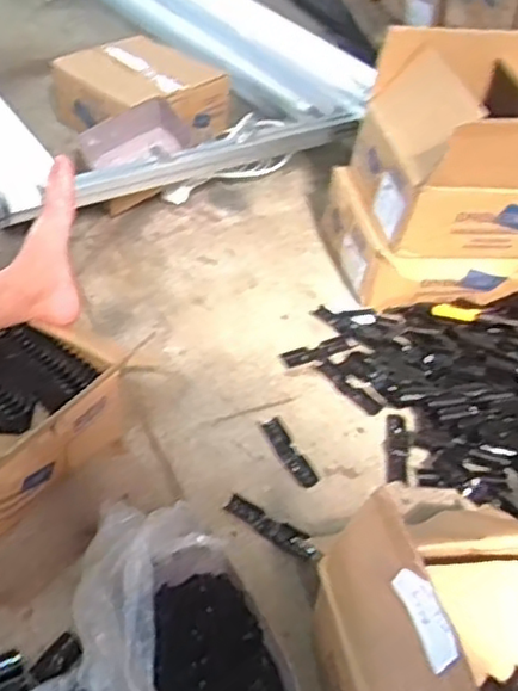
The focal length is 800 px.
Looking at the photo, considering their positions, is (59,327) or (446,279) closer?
(59,327)

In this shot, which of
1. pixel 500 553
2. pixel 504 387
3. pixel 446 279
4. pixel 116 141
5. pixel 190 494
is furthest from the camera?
pixel 116 141

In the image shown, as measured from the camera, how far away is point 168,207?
1571 mm

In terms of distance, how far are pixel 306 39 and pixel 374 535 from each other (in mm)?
1253

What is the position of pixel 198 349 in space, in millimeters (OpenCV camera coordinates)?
(-102, 6, 1294)

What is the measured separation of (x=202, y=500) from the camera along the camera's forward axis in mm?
1069

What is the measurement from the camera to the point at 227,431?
47.11 inches

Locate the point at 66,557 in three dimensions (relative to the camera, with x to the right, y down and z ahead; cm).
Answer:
(-24.5, 26.8, 98.0)

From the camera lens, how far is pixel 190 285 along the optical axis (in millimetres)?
1410

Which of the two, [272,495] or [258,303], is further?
[258,303]

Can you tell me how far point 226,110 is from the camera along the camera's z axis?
5.961 ft

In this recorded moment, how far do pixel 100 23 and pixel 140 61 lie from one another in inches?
17.25

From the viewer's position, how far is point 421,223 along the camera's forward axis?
4.195 feet

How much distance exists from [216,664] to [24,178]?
0.839m

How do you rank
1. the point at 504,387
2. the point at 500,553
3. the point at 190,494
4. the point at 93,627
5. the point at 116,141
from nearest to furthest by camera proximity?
the point at 93,627
the point at 500,553
the point at 190,494
the point at 504,387
the point at 116,141

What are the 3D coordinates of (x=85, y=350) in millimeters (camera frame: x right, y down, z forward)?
(-243, 6, 1081)

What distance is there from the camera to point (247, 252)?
1.522 metres

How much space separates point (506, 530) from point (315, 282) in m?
0.600

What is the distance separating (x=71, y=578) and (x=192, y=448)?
25.9 centimetres

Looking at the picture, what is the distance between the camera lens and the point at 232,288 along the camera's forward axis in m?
1.439

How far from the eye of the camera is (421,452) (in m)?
1.188

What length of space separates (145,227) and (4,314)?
49.8cm

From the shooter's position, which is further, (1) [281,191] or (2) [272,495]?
(1) [281,191]
